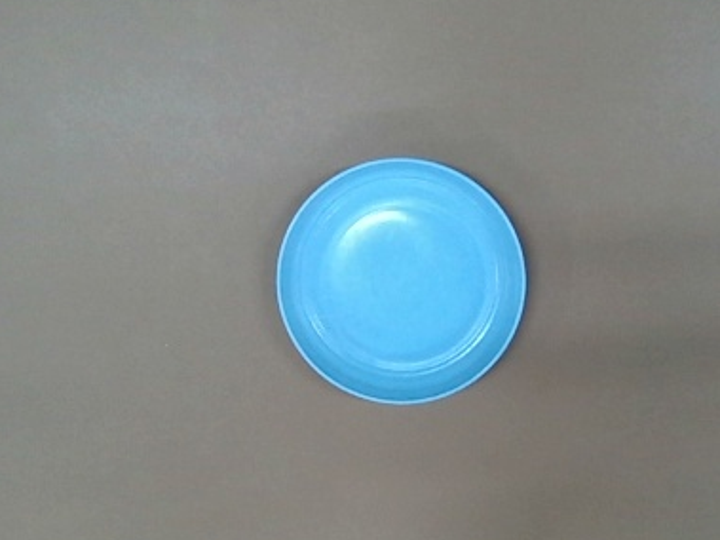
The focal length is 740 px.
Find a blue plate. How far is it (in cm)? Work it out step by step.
Position in the image: (401, 269)
Edges: (278, 280), (525, 280)
Span in the image = 525 - 278 = 247 px
Actual span ≈ 19.9 cm
Depth = focal length × actual span / span in the image = 740 × 19.9 / 247 = 59.6 cm
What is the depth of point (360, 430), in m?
0.643
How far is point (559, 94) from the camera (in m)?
0.583
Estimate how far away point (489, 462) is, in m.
0.646
